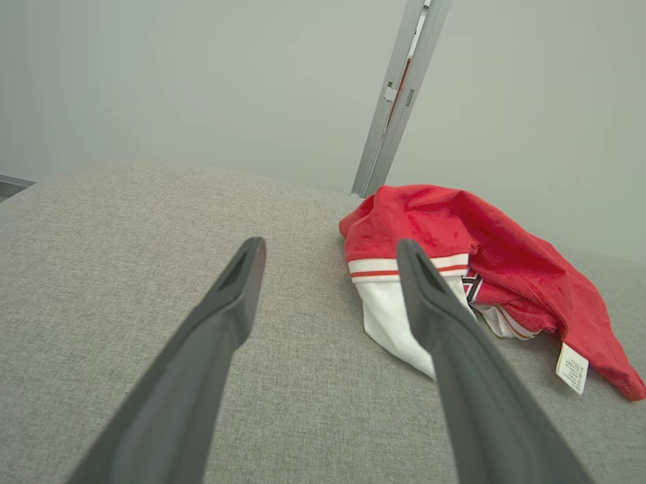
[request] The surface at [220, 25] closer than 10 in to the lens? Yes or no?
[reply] no
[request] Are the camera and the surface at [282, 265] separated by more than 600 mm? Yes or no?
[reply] no
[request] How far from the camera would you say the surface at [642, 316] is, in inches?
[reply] Its depth is about 14.9 in.
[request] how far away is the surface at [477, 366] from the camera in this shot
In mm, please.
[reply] The surface at [477, 366] sits about 65 mm away.
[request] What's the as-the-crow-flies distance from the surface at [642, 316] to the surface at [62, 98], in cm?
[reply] My estimate is 108.6 cm.
